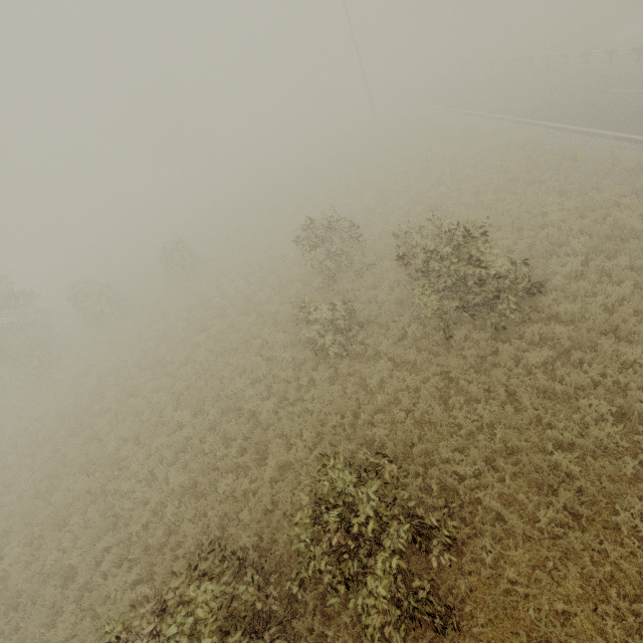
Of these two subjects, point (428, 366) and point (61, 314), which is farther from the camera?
point (61, 314)

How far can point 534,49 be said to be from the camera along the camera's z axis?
29.9 m

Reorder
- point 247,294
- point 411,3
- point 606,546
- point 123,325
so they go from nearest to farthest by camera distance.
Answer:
point 606,546
point 247,294
point 123,325
point 411,3

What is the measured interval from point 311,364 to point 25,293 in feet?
66.3

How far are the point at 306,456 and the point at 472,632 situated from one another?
492 centimetres

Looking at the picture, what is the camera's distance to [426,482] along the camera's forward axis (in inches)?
292

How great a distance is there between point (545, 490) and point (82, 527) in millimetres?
13107

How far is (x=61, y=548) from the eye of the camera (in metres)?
10.1

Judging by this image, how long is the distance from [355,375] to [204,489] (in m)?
5.77

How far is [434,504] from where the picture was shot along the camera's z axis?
7.12m

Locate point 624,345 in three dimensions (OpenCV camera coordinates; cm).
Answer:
(746, 58, 792)

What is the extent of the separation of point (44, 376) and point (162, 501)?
1624 cm

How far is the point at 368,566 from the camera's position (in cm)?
518

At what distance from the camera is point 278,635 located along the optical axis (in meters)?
5.55

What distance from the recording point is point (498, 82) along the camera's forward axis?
27375mm

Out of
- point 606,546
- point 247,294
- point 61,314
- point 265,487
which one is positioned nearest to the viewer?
point 606,546

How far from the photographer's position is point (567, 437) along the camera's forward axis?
275 inches

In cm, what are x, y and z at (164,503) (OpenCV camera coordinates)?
(-492, 570, 1005)

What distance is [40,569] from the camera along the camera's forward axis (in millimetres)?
9961

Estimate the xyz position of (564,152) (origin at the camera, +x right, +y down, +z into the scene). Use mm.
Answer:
(11244, -7845, 14898)

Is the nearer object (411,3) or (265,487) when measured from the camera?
(265,487)

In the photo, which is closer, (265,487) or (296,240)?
(265,487)
